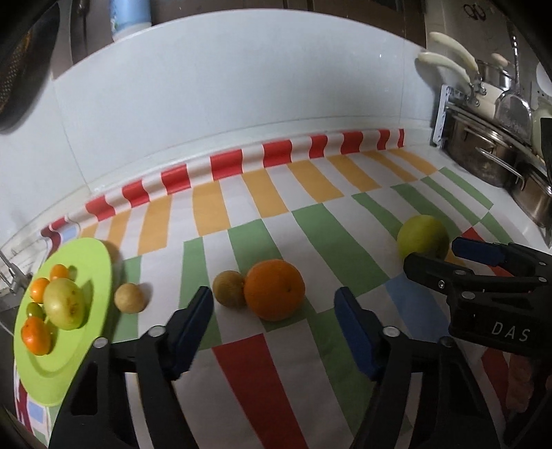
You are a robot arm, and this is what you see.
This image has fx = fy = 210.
* **depth order the spot at pixel (343, 72) vs the spot at pixel (118, 94) - farther:** spot at pixel (343, 72)
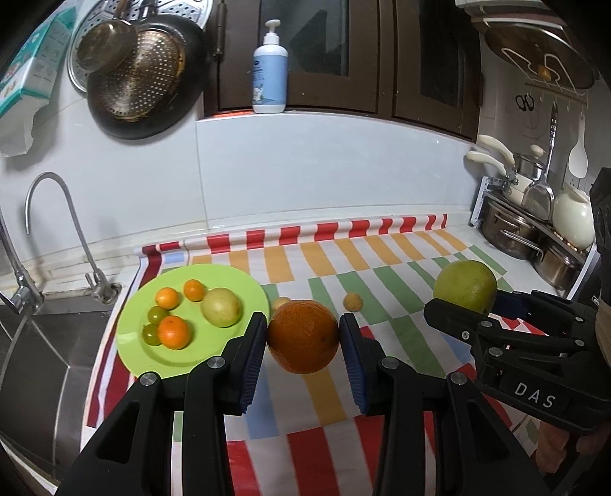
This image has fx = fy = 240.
* **depth order the spot at pixel (196, 430) vs the spot at pixel (221, 173) - farther:** spot at pixel (221, 173)
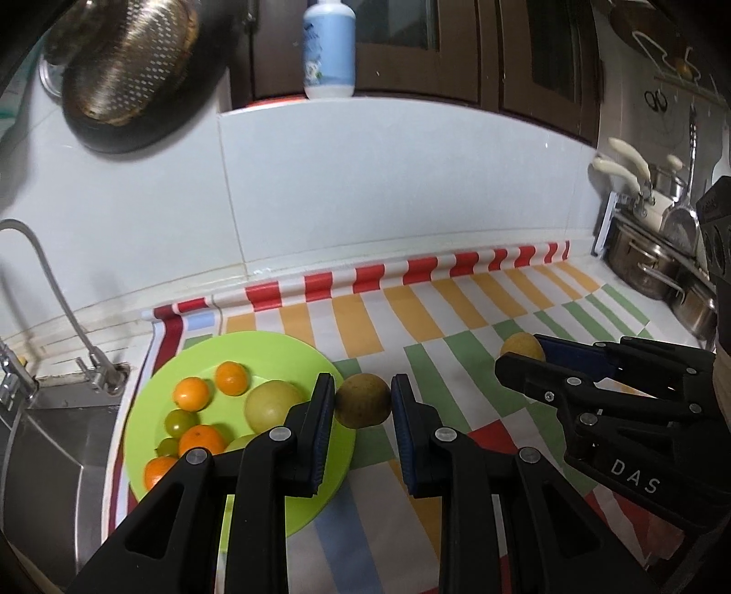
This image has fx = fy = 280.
* **depth order the spot at pixel (256, 426) vs the spot at pixel (197, 333) - farther:** spot at pixel (197, 333)
